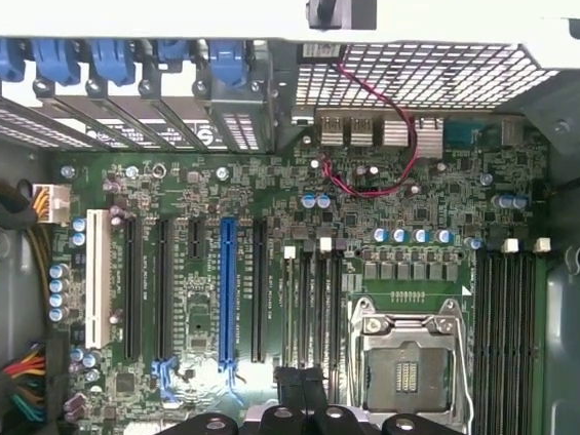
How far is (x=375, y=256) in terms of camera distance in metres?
0.263

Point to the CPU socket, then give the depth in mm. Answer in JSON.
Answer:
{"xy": [406, 365], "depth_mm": 259}

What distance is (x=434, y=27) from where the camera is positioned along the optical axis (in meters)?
0.114

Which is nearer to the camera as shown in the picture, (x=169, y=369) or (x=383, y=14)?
(x=383, y=14)

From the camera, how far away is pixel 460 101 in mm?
217

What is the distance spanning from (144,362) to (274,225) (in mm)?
124

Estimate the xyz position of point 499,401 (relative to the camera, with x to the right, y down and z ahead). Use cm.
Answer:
(13.6, 12.0, 26.0)

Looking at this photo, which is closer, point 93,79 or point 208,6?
point 208,6

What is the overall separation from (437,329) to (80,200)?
0.246m

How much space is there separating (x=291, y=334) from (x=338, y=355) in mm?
33

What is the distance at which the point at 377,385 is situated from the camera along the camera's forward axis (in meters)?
0.258

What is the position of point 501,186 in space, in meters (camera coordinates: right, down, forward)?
(0.138, -0.020, 0.267)

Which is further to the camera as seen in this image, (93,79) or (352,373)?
(352,373)

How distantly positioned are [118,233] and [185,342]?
0.083 m

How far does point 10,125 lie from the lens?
193mm

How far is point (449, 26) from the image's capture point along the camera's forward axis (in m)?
0.114

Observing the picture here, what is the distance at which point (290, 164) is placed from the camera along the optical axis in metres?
0.264

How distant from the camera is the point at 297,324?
260mm

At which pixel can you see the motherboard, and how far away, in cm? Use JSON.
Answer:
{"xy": [262, 226], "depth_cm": 25.7}
